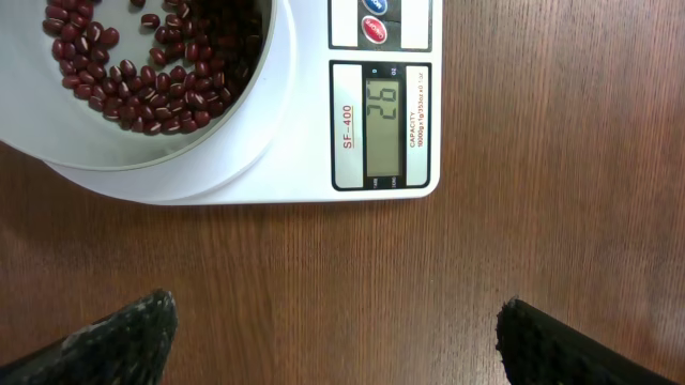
### What's the grasp width for the display @ x=383, y=156?
approximately 1.9 cm

### How far does the display @ x=383, y=156 lie from the point of view of this shot?
approximately 19.2 cm

### What distance is the scale @ x=326, y=138 from the camera at?
approximately 18.5 cm

### How long does the display @ x=383, y=156 measure from end to end?
approximately 5.2 cm

